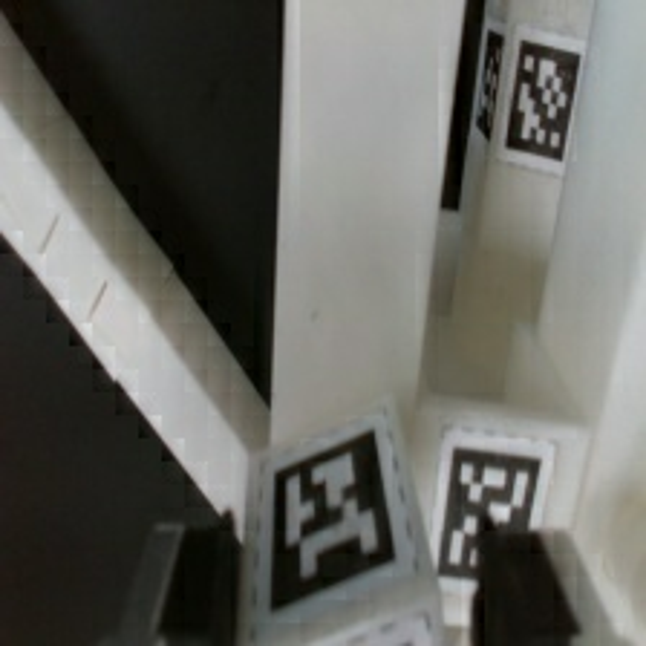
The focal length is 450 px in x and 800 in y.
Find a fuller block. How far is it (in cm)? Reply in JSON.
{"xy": [338, 546], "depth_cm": 7.4}
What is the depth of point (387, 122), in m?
0.08
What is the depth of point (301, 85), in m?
0.08
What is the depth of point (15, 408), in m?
0.21
